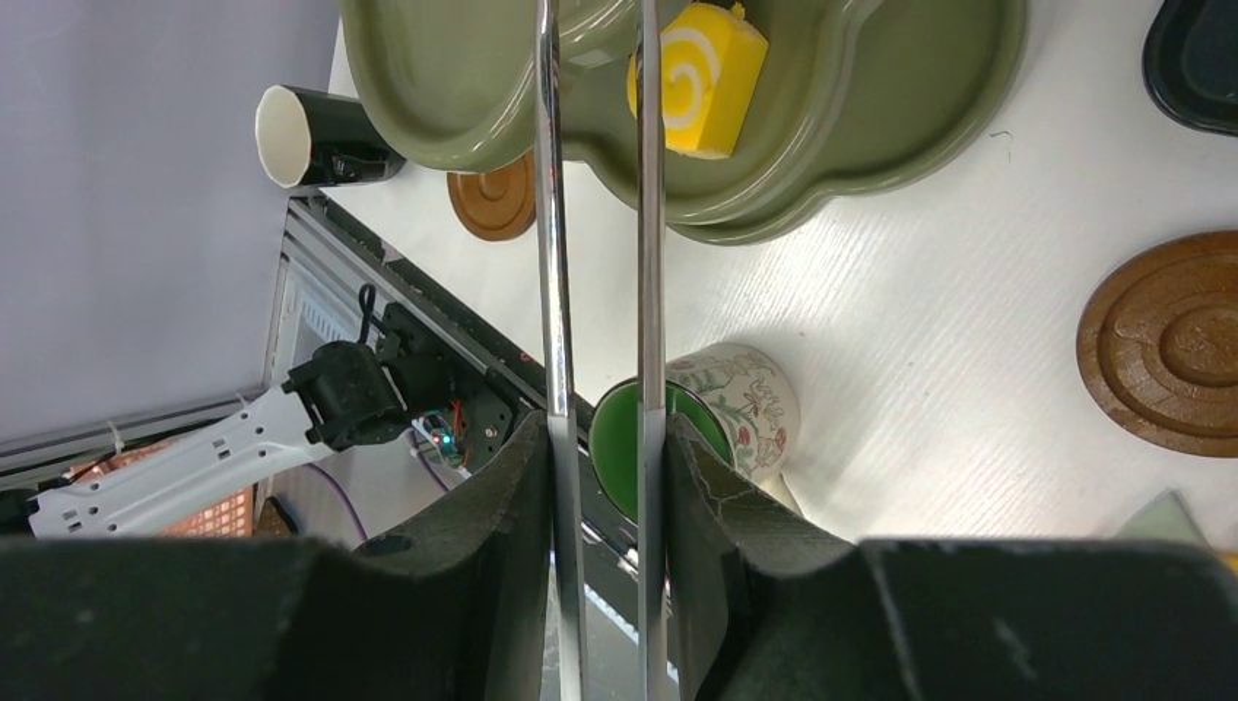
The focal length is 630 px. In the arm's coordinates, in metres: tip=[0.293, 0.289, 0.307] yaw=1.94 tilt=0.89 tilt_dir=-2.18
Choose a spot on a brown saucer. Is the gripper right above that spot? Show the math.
Brown saucer: at (1158, 324)
Where the gripper would land: (887, 305)
Offset right in the picture: about 0.129 m
Offset up in the picture: about 0.000 m
Picture right, in the arm's axes = (cos(yaw), sin(yaw)) = (cos(1.94), sin(1.94)) = (-0.361, 0.933)
Picture up, in the arm's axes = (-sin(yaw), cos(yaw)) = (-0.933, -0.361)
Move = offset right * picture right + offset up * picture up = 0.129 * (-0.361, 0.933) + 0.000 * (-0.933, -0.361) = (-0.047, 0.120) m
New position = tip + move = (0.293, 0.289) + (-0.047, 0.120) = (0.246, 0.409) m
Distance to move = sqrt((-0.047)^2 + 0.120^2) = 0.129 m
Lined up (within 0.02 m)? 0.129 >= 0.02, so no
